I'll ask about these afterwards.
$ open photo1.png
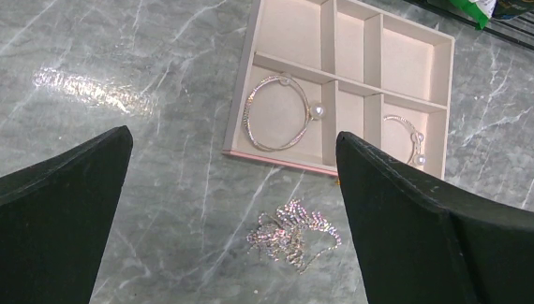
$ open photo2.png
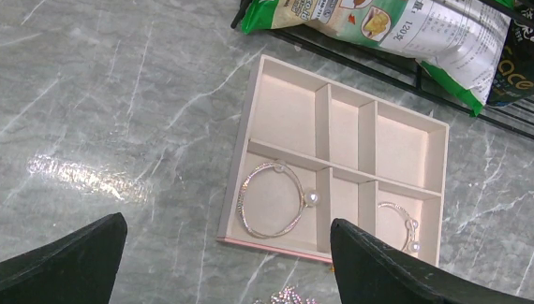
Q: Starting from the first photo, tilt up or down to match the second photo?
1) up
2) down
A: 1) up
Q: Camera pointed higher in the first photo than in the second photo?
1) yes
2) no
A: 2) no
